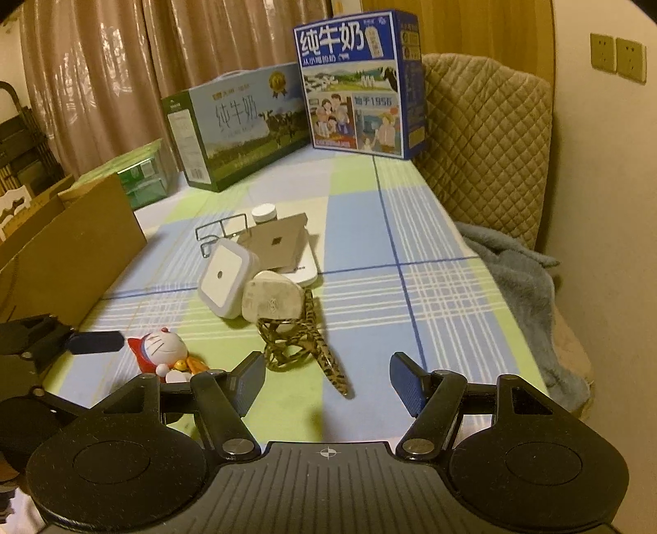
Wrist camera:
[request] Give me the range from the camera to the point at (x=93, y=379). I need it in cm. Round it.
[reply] 24 cm from the camera.
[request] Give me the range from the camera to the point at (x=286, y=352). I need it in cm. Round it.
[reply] 24 cm from the camera.
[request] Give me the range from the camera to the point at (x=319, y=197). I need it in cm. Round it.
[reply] 44 cm from the camera.
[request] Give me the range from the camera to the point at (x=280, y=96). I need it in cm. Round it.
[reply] 54 cm from the camera.
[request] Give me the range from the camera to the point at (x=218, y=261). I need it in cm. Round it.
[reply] 28 cm from the camera.
